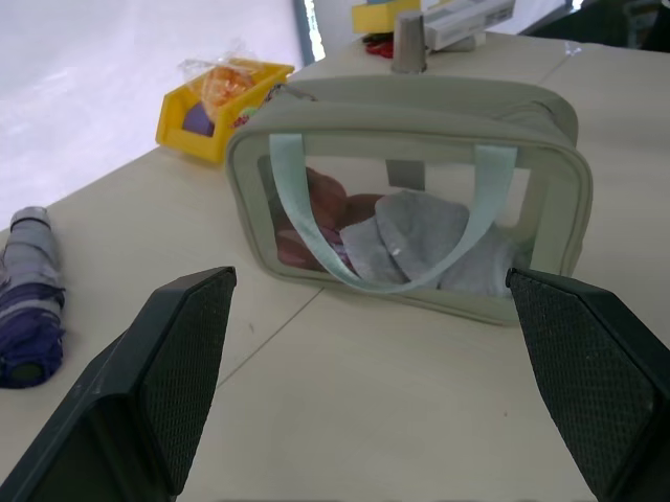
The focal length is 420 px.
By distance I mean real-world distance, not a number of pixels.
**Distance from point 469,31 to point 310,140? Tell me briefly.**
Estimated: 22.7 inches.

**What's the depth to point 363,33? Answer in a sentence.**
The camera is 32.2 inches from point 363,33.

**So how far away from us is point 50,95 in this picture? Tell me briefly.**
26.1 inches from the camera.

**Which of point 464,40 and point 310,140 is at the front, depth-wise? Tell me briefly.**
Point 310,140.

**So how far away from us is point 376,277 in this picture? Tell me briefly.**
Close to 13.2 inches.

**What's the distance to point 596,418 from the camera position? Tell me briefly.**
Close to 2.8 inches.

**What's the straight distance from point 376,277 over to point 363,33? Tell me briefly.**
roughly 26.3 inches

